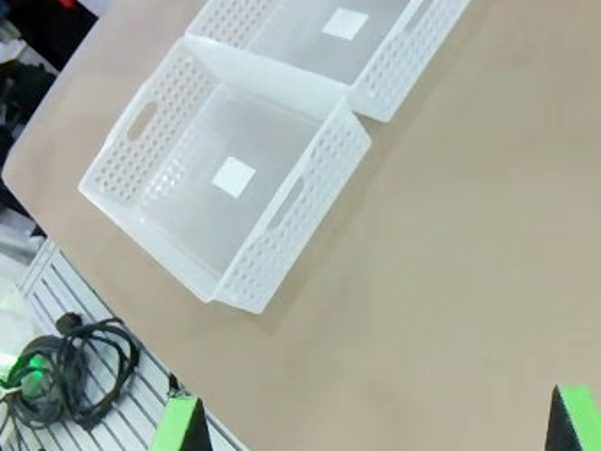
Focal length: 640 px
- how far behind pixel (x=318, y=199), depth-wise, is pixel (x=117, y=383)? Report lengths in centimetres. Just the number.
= 28
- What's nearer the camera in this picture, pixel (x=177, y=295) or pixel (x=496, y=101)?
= pixel (x=496, y=101)
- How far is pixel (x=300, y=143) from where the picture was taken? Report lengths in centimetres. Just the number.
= 64
